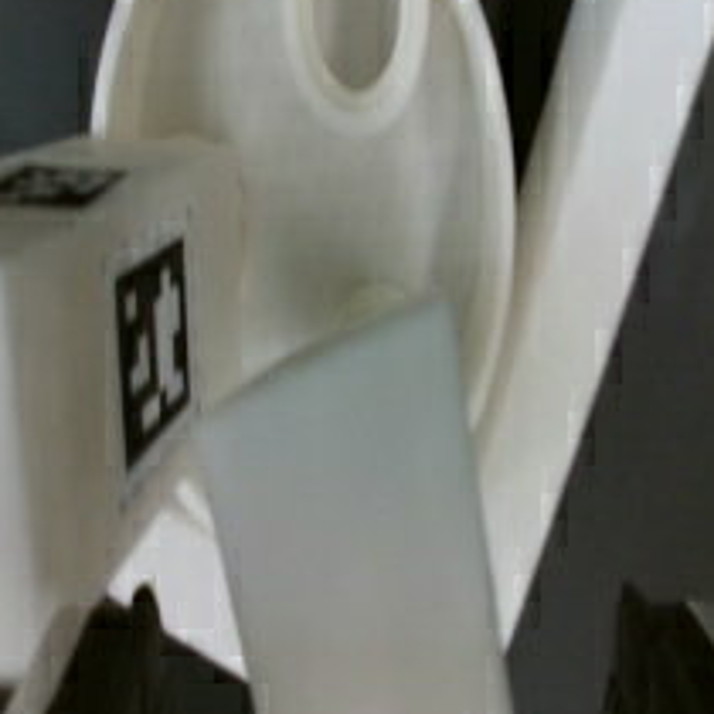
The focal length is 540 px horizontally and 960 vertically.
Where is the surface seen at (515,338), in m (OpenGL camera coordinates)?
(0.039, 0.003, -0.134)

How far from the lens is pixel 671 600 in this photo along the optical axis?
0.181 m

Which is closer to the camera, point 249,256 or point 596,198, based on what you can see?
point 596,198

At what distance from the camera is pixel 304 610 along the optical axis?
82 millimetres

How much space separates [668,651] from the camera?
0.234 ft

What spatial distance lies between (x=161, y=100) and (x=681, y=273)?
0.150m

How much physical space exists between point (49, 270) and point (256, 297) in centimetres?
7.5

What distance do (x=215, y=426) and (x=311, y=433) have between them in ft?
0.045

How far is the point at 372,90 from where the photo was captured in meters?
0.142

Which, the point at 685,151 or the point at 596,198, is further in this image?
the point at 685,151

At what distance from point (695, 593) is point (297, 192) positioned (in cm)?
15.0

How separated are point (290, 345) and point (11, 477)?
85 mm

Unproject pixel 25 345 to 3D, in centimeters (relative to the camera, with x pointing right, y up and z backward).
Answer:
(-4.7, 0.1, -7.6)

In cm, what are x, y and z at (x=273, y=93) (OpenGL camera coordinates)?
(-2.2, 4.0, -14.3)

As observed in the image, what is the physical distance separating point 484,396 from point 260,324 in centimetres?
6.4

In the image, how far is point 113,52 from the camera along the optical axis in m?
0.128

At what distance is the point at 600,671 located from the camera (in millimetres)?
187

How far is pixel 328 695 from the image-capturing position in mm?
84

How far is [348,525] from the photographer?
0.080 meters

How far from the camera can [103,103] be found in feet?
0.427
